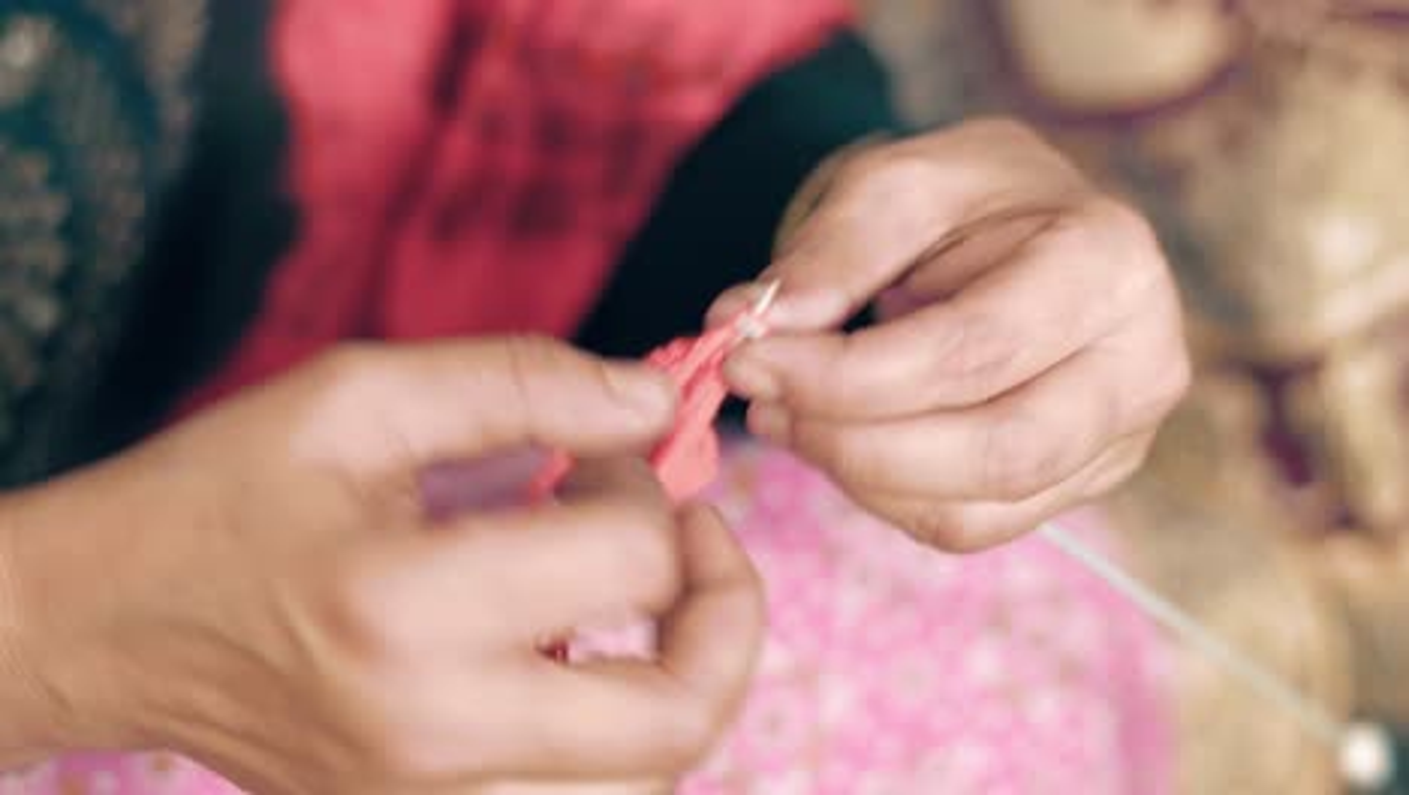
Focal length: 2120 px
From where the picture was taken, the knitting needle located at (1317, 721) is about 506 millimeters away.
